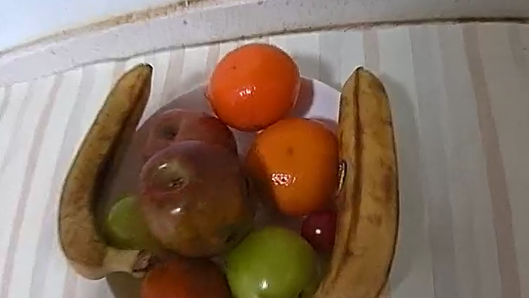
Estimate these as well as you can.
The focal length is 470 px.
> Moving from the orange at (295, 154) to the dark red apple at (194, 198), does the horizontal pixel coordinate increase?
no
> If I stand where the camera is, which way do I move my hand to go from the dark red apple to the orange at (295, 154), left or right?
right
